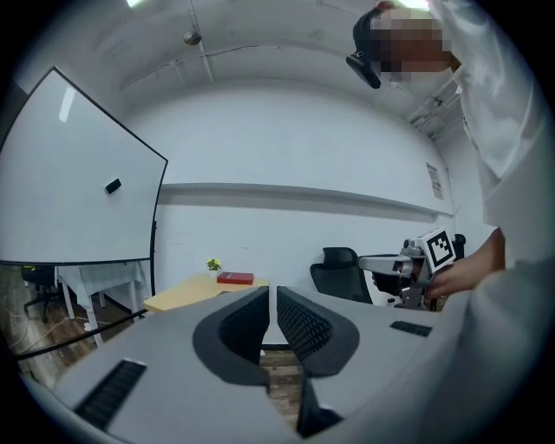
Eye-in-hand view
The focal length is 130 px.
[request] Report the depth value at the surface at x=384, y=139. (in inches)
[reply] ~46.8 inches
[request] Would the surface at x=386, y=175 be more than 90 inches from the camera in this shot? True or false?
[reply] false
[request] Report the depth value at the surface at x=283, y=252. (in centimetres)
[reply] ~108.4 centimetres
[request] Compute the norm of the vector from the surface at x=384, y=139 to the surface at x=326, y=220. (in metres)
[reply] ~1.352 metres
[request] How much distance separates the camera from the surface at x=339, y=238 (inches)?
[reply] ~44.5 inches
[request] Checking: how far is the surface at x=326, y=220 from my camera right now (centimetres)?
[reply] ~114.4 centimetres
